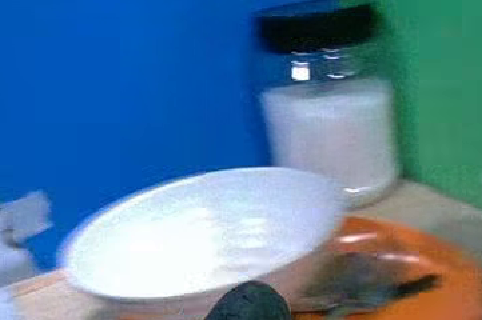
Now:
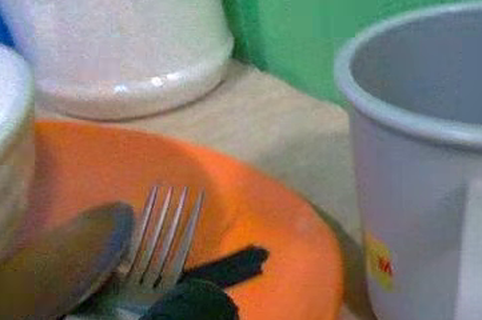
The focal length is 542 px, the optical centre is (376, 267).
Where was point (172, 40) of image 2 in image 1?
[372, 167]
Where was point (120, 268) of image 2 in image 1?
[368, 282]
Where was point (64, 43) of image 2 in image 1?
[317, 170]
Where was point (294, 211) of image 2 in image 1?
[453, 257]
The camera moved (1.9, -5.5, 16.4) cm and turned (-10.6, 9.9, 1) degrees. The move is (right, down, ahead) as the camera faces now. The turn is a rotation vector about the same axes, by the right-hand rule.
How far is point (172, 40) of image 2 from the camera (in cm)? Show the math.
Match in image 1: (372, 167)
Lens distortion: small
Corrected for the turn = (372, 167) rotated by (10.6, -9.9, -1) degrees = (271, 56)
Parallax in x = 271 - 172 = 99 px
Pixels from centre = 271 - 376 = -105 px
Depth = (focal length × move right - pixels from centre × move ahead) / parallax = (542 × 1.9 - (-105) × 16.4) / 99 = (1029.8 - (-1722)) / 99 = 2751.8 / 99 = 27.8 cm
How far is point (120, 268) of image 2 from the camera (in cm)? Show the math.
Match in image 1: (368, 282)
Lens distortion: small
Corrected for the turn = (368, 282) rotated by (10.6, -9.9, -1) degrees = (272, 181)
Parallax in x = 272 - 120 = 152 px
Pixels from centre = 272 - 376 = -104 px
Depth = (focal length × move right - pixels from centre × move ahead) / parallax = (542 × 1.9 - (-104) × 16.4) / 152 = (1029.8 - (-1705.6)) / 152 = 2735.4 / 152 = 18.0 cm
